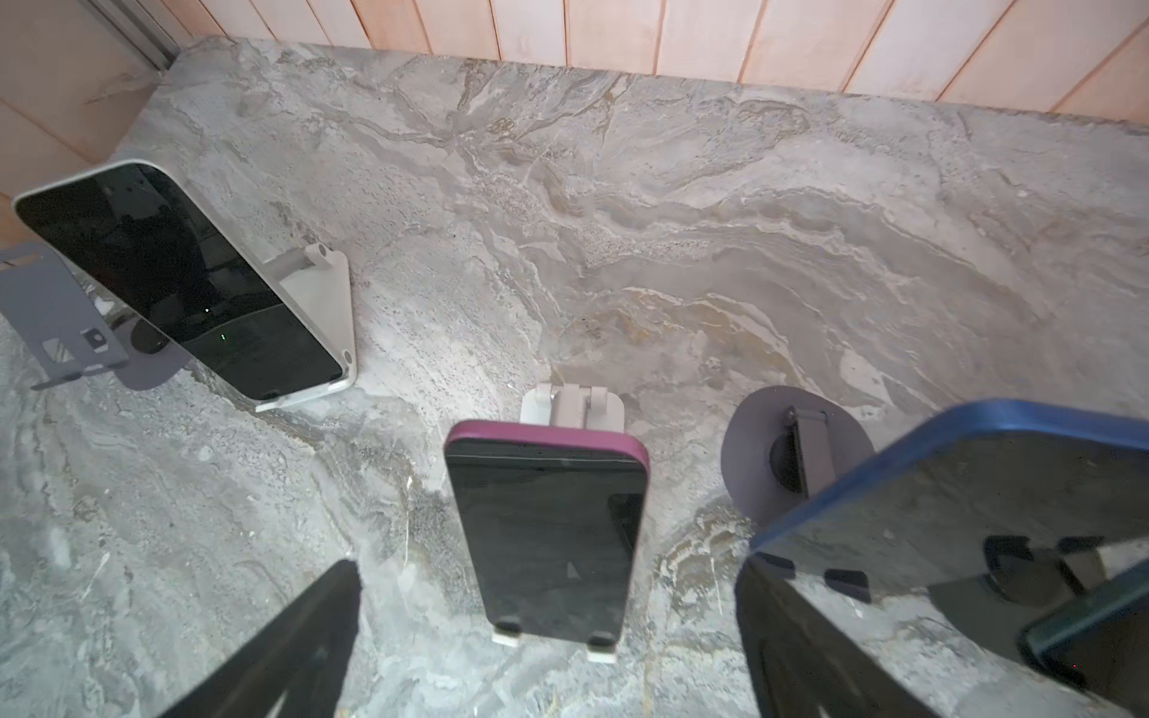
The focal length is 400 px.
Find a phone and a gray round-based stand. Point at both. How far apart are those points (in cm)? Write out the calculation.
Phone: pixel (548, 487), depth: about 14.1 cm
Gray round-based stand: pixel (763, 422), depth: about 24.8 cm
Difference in the image plane: about 13.4 cm
Depth difference = 24.8 - 14.1 = 10.7 cm
Distance = sqrt(difference in the image plane^2 + depth difference^2) = sqrt(13.4^2 + 10.7^2) = 17.1 cm
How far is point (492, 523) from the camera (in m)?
0.159
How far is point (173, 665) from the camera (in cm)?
25.0
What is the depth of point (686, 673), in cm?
21.5
